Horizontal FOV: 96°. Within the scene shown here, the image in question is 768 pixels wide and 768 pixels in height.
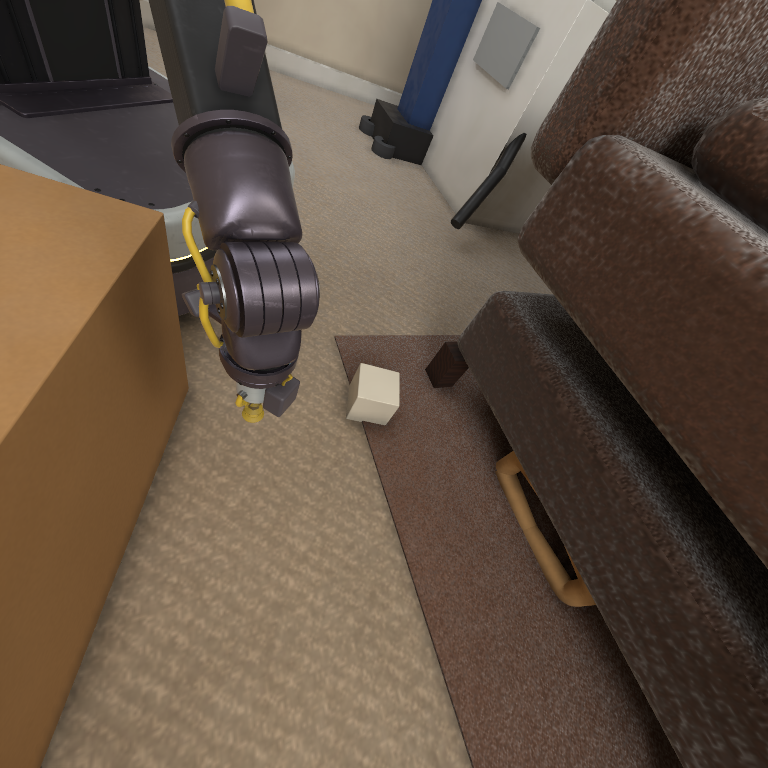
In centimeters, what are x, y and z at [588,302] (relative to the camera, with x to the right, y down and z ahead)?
(29.5, -11.7, 49.4)

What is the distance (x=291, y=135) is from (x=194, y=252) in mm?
1557

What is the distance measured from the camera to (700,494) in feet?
1.76

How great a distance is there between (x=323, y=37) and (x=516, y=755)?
2.73 meters

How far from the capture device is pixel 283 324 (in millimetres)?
256

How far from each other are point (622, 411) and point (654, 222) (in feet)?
1.02

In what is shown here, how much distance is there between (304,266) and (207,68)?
13.5cm

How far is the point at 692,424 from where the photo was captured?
15.66 inches

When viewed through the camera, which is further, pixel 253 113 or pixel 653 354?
pixel 653 354

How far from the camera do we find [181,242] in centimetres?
59.0

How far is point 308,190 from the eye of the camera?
1.24m

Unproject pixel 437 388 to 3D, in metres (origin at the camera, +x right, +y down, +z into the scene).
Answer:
(0.138, 0.012, 0.883)

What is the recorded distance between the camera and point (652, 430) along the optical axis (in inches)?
23.33

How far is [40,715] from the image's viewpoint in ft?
1.12

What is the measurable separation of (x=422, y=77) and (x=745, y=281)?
1.73 metres

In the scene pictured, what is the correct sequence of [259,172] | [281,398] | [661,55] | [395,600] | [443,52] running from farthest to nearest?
[443,52] > [395,600] > [661,55] > [281,398] > [259,172]

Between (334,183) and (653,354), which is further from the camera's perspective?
(334,183)

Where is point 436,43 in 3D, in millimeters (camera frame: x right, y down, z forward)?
(218, -1412, 1423)

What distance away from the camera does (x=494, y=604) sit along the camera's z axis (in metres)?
0.62

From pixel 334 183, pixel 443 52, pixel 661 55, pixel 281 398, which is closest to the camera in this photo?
pixel 281 398

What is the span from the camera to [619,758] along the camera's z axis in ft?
1.81

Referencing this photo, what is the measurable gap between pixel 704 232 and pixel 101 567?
802 mm

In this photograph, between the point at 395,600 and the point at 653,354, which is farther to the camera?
the point at 395,600
